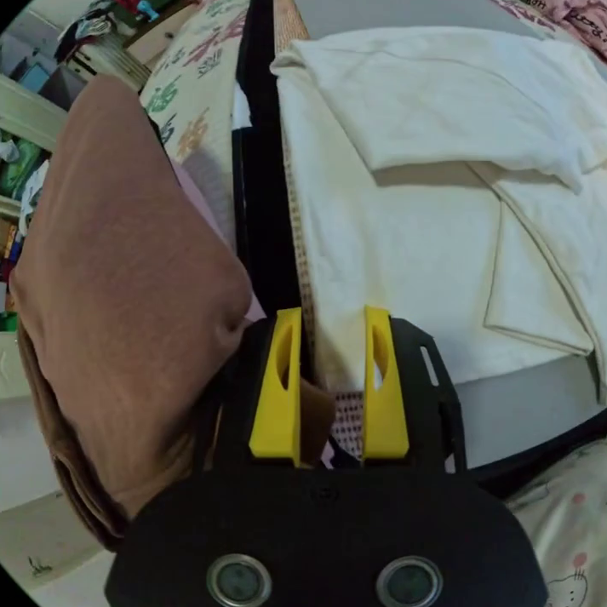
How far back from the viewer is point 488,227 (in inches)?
5.84

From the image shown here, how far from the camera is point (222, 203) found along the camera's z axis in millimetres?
228

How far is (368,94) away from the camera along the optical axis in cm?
18.2

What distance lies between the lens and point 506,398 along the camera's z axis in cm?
13.9

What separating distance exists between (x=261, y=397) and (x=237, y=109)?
1.020ft

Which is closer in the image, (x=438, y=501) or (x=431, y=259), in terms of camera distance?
(x=438, y=501)

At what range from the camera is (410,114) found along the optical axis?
0.552 feet

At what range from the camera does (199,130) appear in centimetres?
25.3

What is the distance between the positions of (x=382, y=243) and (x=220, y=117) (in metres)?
0.259

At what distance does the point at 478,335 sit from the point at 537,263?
0.279 feet

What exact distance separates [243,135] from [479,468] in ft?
1.315

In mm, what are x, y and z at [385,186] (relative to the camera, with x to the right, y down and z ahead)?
(65, -96, 174)

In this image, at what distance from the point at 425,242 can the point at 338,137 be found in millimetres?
126

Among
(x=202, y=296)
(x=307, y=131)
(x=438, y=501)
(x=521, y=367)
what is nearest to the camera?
(x=438, y=501)

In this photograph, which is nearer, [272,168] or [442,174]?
[442,174]

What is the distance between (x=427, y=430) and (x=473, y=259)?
0.493 feet

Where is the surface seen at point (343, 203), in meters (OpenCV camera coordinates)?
(0.032, -0.083, 0.184)

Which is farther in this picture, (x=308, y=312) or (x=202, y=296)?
(x=308, y=312)

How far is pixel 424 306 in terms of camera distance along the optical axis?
162 mm

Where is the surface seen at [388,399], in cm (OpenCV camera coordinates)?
(2.8, 3.2, 7.2)

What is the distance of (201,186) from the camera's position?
24.3 centimetres

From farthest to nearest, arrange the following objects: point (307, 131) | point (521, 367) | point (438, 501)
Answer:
point (307, 131)
point (521, 367)
point (438, 501)

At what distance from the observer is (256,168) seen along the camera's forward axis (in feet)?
0.709
